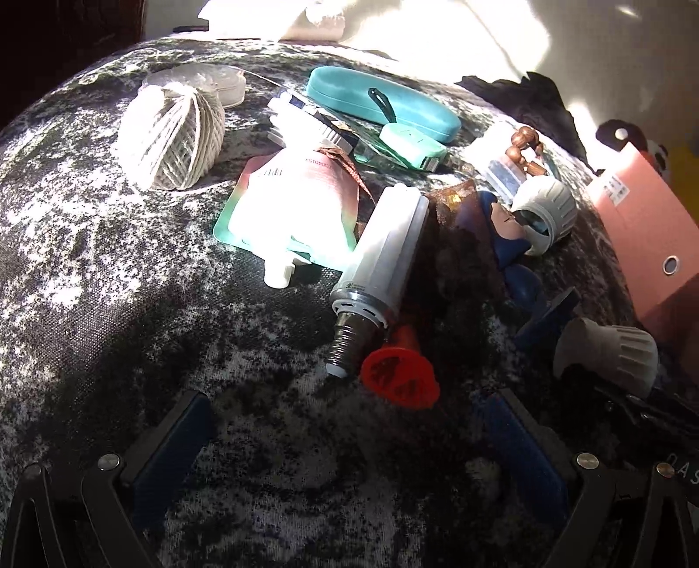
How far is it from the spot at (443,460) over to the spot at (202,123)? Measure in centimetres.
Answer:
18.7 centimetres
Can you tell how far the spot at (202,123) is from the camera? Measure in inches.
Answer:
4.9 inches
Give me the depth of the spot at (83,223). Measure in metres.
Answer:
0.116 metres
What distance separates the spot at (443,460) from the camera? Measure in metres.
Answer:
0.112 metres
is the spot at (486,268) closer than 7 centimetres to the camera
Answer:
no
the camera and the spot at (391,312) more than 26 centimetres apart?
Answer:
no
